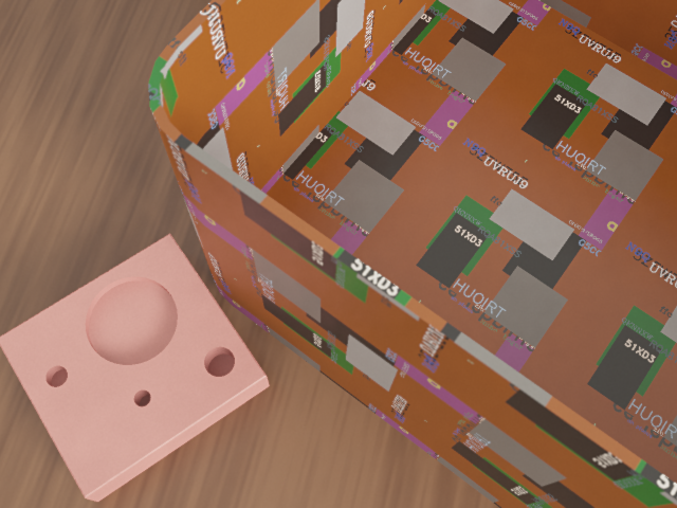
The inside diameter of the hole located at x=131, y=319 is 0.03 m.
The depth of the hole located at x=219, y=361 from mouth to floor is 0.01 m.
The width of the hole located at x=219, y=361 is 0.01 m.
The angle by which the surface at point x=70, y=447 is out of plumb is 90°.
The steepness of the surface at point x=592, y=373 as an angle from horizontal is 0°.
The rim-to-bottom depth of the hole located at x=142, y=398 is 0.01 m.
